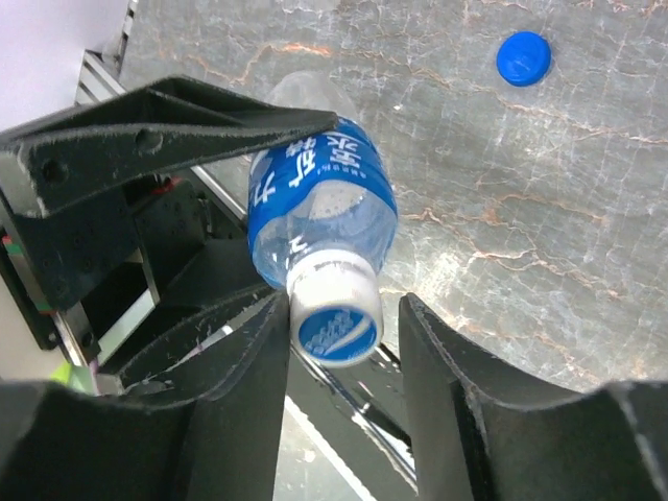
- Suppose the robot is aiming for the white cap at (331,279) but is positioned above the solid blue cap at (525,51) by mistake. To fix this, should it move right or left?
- Left
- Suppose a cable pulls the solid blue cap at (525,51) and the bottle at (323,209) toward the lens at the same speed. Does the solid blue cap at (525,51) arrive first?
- No
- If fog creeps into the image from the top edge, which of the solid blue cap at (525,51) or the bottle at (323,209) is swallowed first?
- The solid blue cap
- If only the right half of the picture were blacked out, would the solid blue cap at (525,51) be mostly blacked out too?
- Yes
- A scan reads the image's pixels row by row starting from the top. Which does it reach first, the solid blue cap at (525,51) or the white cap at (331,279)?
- The solid blue cap
